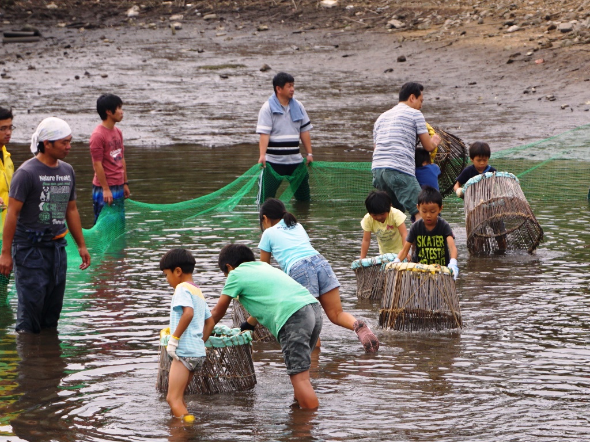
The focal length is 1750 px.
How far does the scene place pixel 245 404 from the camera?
10.9m

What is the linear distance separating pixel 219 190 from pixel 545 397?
11.1 meters

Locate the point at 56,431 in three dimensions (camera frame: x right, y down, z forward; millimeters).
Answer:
(-1388, 1230, 10172)

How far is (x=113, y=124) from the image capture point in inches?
726

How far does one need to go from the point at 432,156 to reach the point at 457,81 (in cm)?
2205

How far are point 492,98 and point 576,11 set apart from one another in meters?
7.04

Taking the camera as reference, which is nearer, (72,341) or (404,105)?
(72,341)

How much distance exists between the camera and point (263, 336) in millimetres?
13398

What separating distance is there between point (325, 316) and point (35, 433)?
197 inches

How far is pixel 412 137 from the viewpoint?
17.4 metres

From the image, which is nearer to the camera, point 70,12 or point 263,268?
point 263,268

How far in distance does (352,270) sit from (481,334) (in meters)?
4.07

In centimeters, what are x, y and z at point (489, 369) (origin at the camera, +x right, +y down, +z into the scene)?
(131, 100, 1176)

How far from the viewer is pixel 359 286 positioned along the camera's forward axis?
15539mm

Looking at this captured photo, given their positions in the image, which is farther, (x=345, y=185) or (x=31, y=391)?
(x=345, y=185)

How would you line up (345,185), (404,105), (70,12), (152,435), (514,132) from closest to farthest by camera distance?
(152,435)
(404,105)
(345,185)
(514,132)
(70,12)

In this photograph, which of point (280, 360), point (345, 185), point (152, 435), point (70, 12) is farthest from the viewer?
point (70, 12)

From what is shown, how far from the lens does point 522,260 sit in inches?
711

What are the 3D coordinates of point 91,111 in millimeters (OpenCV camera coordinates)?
(-4732, -2537, 40562)

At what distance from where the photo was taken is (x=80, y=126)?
38.5m

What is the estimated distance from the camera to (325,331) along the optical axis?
13859 mm

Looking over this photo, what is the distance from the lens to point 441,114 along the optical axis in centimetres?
3647

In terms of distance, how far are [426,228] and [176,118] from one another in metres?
25.4
